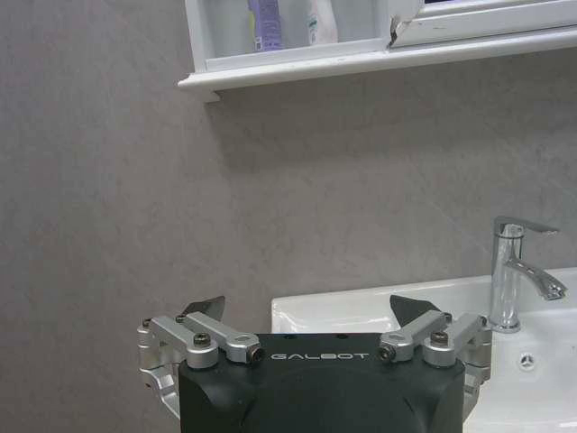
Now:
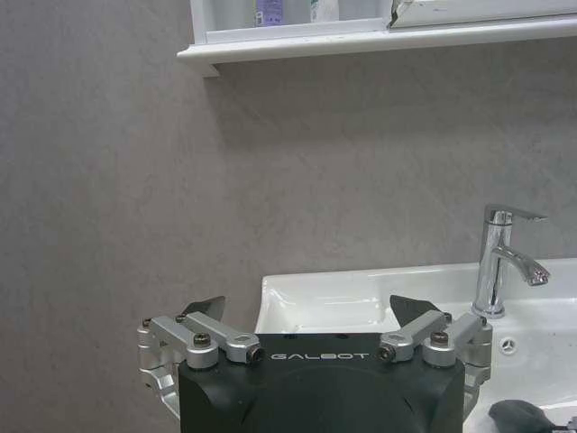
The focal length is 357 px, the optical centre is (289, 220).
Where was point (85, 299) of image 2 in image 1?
[92, 329]
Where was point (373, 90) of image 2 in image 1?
[375, 108]
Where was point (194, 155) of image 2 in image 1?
[197, 180]
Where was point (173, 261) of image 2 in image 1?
[180, 287]
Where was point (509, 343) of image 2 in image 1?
[528, 358]
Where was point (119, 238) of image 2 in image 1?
[125, 266]
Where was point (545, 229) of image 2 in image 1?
[556, 239]
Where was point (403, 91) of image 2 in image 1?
[405, 107]
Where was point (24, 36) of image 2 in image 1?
[25, 70]
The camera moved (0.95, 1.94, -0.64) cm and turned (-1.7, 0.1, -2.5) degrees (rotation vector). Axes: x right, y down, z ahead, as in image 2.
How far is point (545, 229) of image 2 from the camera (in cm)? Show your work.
Same point in image 1: (556, 239)
Lens distortion: small
Corrected for the turn = (556, 239) rotated by (1.7, -0.1, 2.5) degrees = (554, 240)
Disparity in y = 240 - 229 = 11 px
Pixels from centre = 240 - 220 = 20 px
Depth = (focal length * move down - pixels from centre * move ahead) / disparity = (357 * 1.94 - 20 * (-0.64)) / 11 = (692.58 - (-12.8)) / 11 = 705.38 / 11 = 64.1 cm
